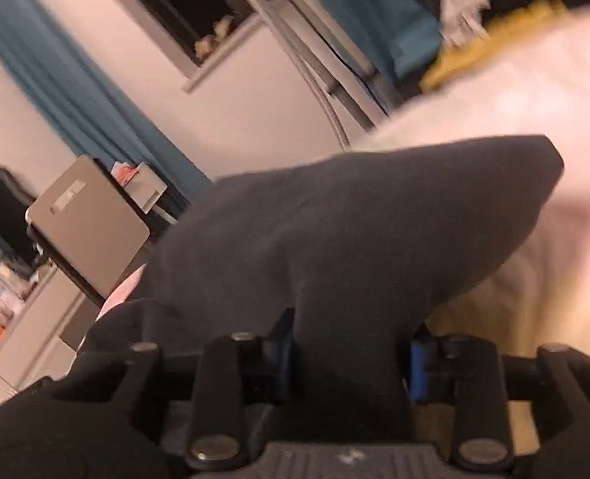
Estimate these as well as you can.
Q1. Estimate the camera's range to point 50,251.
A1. 114 centimetres

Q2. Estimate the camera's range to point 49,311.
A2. 134 centimetres

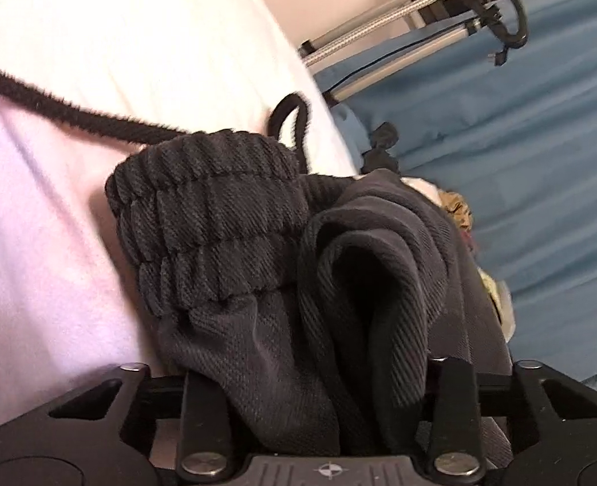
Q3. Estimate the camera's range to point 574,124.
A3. 122 centimetres

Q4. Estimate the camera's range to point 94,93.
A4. 15 centimetres

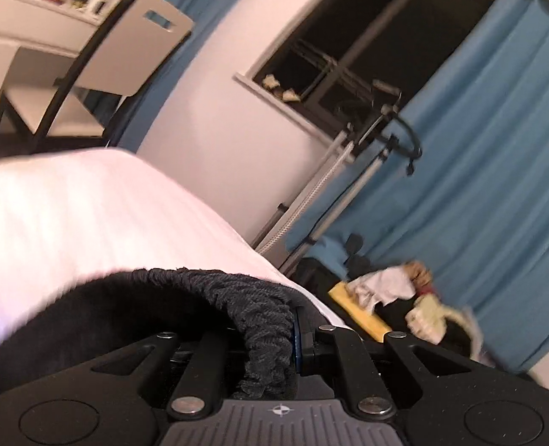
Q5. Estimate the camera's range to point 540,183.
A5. 120 centimetres

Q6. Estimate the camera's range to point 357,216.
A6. 144 centimetres

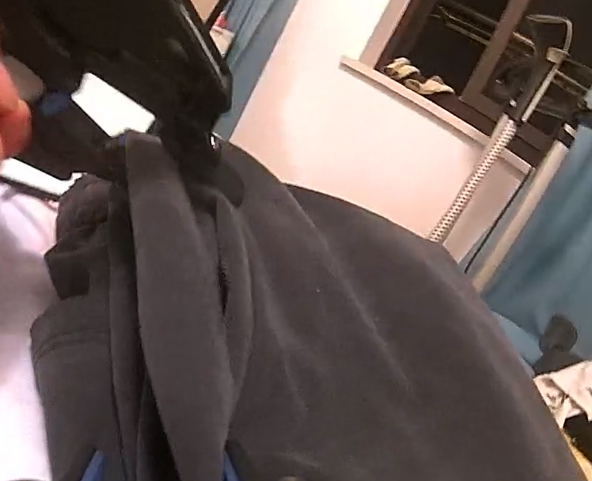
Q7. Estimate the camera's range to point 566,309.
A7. 138 centimetres

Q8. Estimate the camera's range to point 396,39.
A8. 182 centimetres

